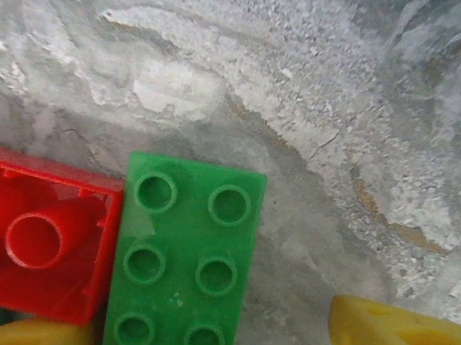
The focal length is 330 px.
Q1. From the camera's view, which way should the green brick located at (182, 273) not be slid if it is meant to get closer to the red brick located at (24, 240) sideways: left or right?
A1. Right

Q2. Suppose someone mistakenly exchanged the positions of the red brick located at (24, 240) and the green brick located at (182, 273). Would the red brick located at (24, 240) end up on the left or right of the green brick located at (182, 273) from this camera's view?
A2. Right

